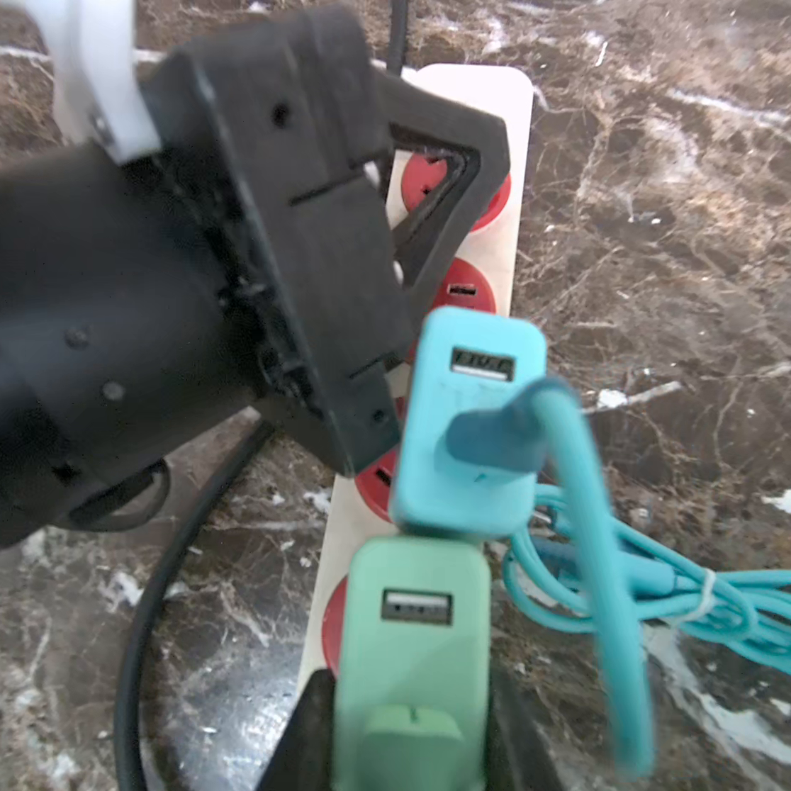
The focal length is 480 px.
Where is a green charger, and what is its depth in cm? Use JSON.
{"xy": [412, 689], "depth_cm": 7.7}
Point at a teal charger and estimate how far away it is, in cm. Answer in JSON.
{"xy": [483, 352], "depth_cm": 9.3}
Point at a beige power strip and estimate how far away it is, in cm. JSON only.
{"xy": [497, 90], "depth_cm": 16.9}
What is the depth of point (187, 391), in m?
0.088
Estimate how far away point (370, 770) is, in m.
0.073
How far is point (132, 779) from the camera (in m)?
0.148
